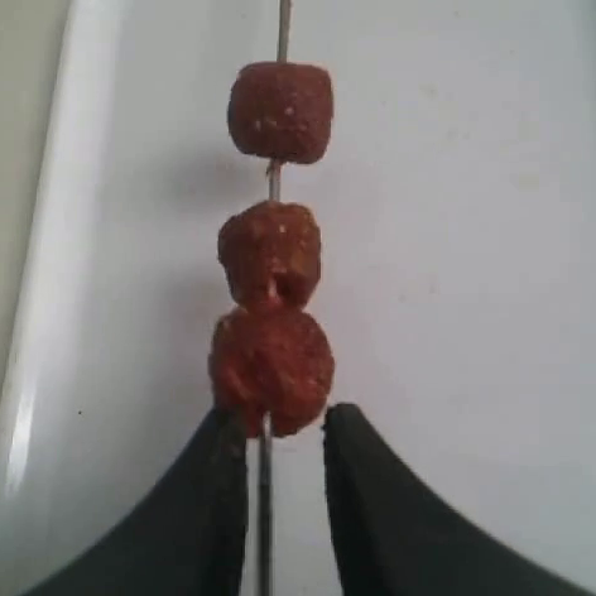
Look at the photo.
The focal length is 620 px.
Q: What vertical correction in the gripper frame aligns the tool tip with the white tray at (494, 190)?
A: Up: 0.04 metres.
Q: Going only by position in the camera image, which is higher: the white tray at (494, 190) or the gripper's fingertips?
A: The white tray at (494, 190).
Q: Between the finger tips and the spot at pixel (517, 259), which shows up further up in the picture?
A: The spot at pixel (517, 259).
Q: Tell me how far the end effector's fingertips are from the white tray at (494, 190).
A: Approximately 0.08 metres.
